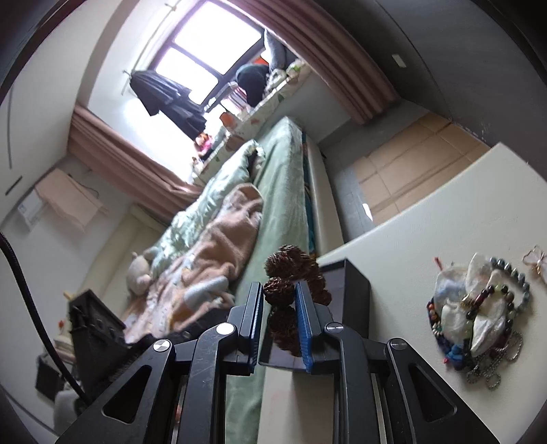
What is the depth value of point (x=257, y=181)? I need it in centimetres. 81.1 cm
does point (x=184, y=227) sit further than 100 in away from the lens nope
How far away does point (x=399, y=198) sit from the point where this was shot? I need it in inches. 31.2 in
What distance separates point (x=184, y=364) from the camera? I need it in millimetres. 64 mm
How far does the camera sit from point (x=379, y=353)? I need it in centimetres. 6.5 cm
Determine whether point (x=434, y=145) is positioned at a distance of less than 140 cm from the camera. yep
